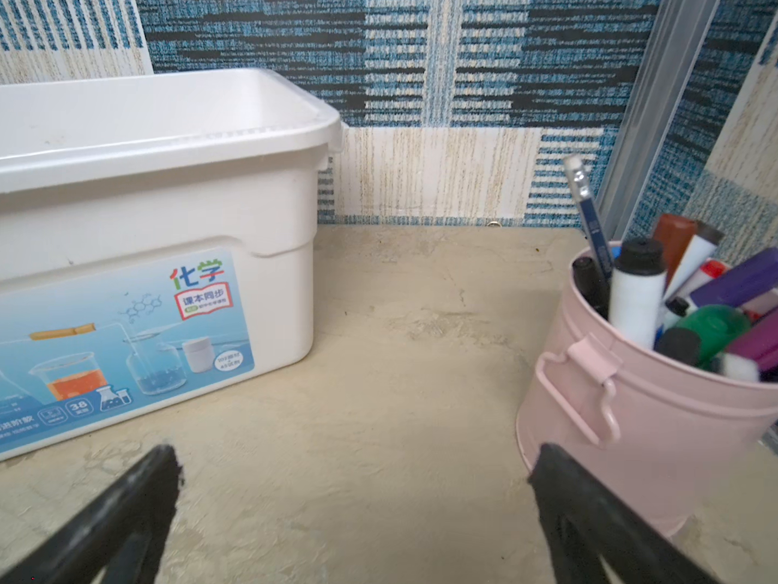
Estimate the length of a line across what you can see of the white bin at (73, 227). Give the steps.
True span ≈ 26.4 cm
Opposite edges: (74, 81), (97, 428)
Apparent span = √((97 - 74)² + (428 - 81)²) = 348 px
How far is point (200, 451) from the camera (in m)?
0.23
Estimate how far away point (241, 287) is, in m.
0.22
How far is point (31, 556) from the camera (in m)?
0.06
